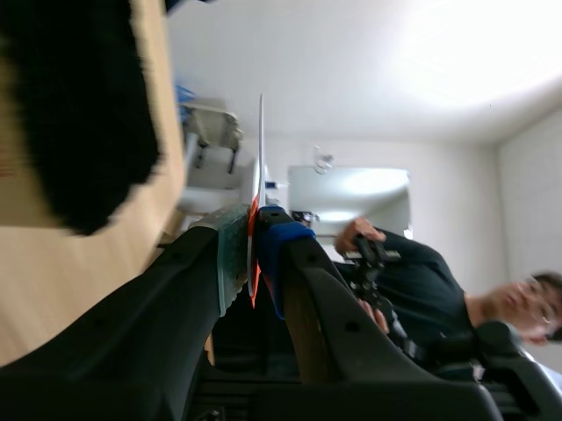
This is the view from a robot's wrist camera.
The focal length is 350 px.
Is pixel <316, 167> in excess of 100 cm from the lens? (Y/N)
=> Y
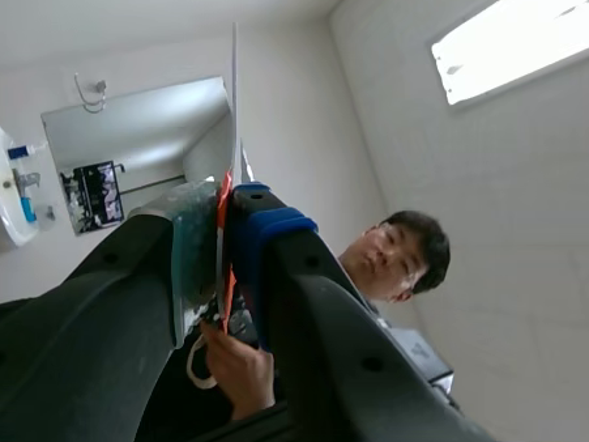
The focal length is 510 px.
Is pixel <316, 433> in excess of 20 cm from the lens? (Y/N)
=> N
